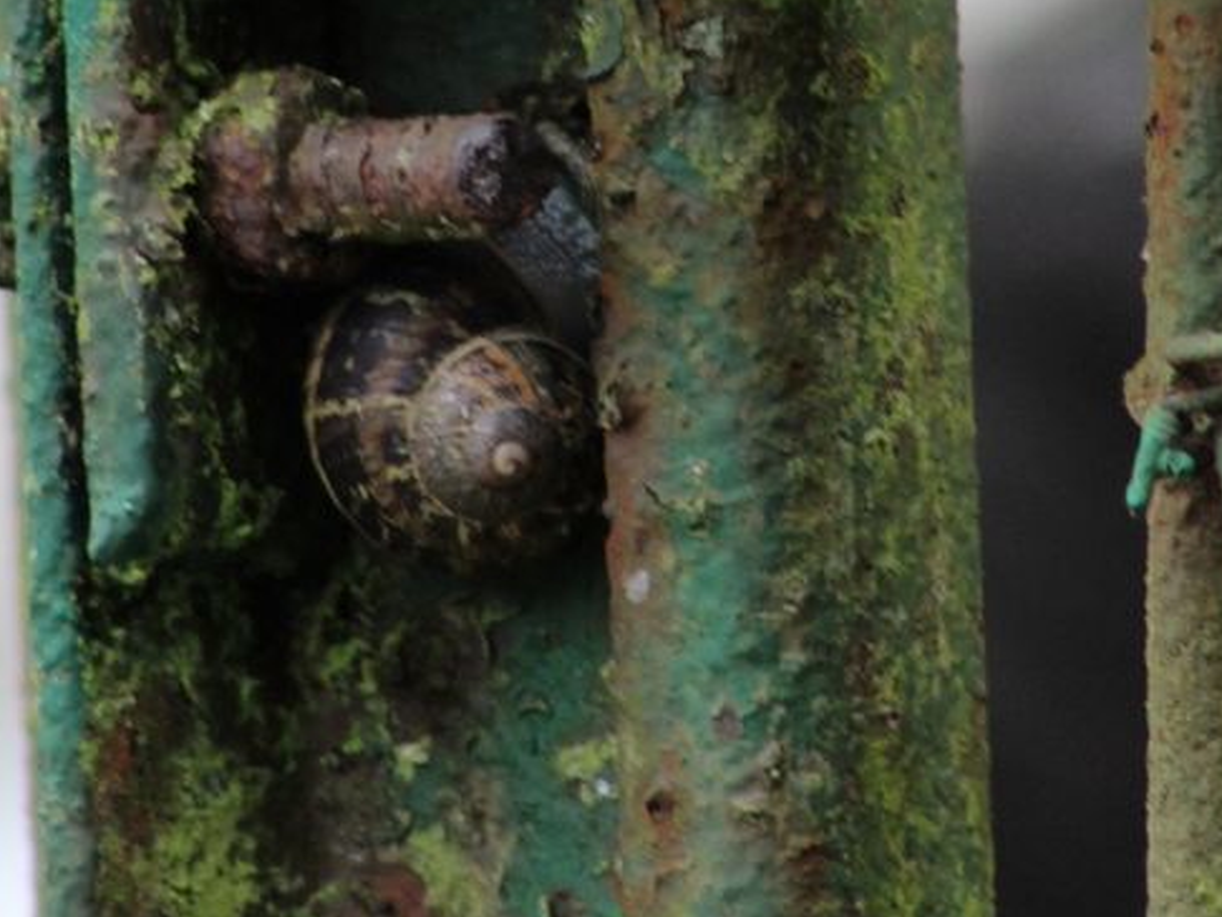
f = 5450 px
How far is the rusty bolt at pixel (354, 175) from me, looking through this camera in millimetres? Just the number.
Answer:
495
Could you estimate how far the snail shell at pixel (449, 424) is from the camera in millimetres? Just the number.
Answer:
493
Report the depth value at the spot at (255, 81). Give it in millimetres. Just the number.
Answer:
505
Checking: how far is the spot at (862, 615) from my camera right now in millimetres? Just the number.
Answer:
493
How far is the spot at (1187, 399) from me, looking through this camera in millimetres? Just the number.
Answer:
469
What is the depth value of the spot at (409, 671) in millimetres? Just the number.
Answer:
525
